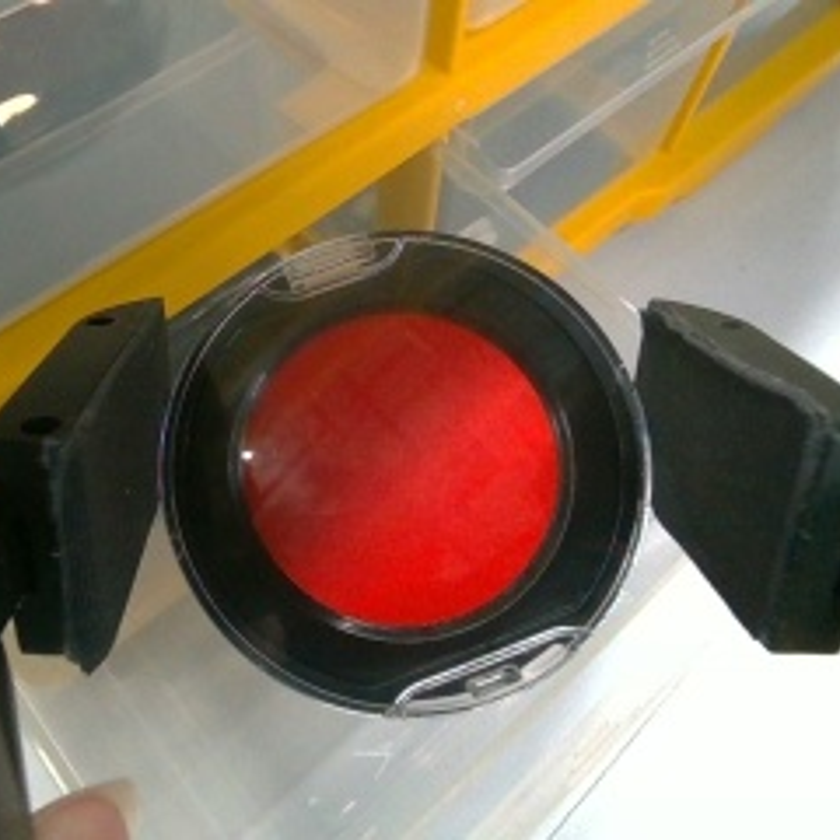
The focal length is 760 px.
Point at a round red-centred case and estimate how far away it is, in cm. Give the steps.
Location: (404, 474)
Endpoints: (166, 474), (645, 474)
Size in the image = 645 − 166 = 479 px
True size ≈ 5.5 cm
Distance = focal length × true size ÷ size in the image = 760 × 5.5 ÷ 479 = 8.7 cm
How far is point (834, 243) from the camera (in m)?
0.28
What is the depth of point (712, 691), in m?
0.20
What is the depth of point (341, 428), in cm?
8.9
